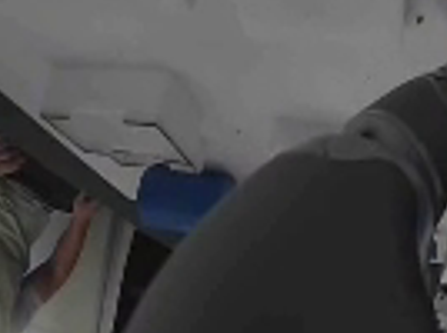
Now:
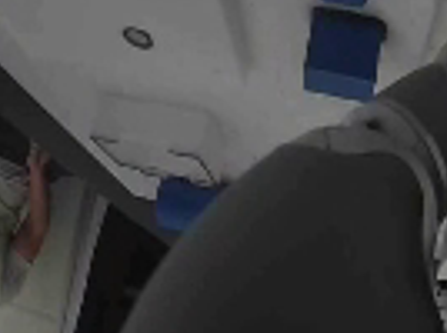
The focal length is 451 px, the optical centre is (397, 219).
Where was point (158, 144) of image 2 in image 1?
[114, 115]
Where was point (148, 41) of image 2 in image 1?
out of view
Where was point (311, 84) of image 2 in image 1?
out of view
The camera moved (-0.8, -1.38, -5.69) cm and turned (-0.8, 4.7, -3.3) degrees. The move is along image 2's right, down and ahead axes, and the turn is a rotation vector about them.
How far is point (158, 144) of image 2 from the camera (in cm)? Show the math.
Match in image 1: (114, 115)
Lens distortion: too large to triangulate
Depth by eye ~ 20.9 cm
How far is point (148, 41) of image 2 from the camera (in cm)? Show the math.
Match in image 1: out of view, so can't triangulate
Depth by eye ~ 15.1 cm
